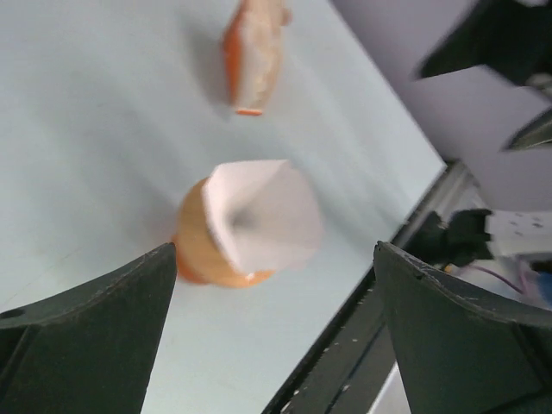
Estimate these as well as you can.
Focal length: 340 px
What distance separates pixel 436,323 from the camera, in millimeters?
~92 mm
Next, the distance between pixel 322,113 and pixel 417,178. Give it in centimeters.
~27.0 cm
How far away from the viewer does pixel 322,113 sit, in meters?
~0.651 m
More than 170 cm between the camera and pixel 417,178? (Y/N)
N
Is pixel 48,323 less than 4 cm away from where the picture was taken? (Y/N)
N
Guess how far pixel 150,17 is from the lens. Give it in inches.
~20.5 in
